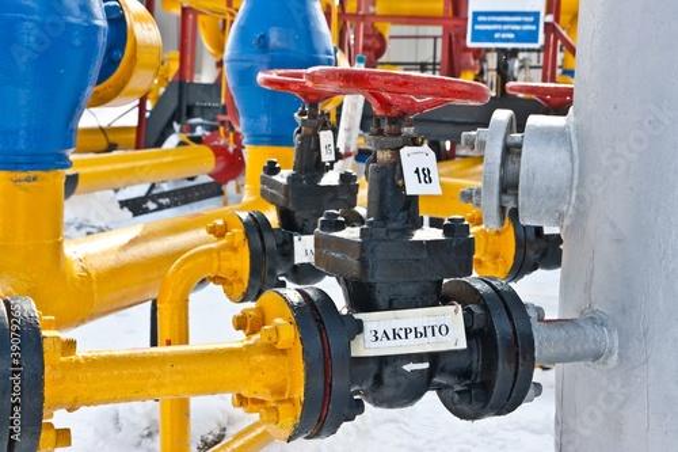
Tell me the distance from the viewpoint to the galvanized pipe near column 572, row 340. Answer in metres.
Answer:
1.52
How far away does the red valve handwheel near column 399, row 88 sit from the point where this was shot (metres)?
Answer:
1.53
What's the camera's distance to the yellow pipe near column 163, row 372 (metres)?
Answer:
1.42
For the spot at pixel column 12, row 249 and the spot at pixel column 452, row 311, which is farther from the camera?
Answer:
spot at pixel column 12, row 249
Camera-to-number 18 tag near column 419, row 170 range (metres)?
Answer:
1.58
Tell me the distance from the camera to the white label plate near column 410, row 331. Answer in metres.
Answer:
1.53
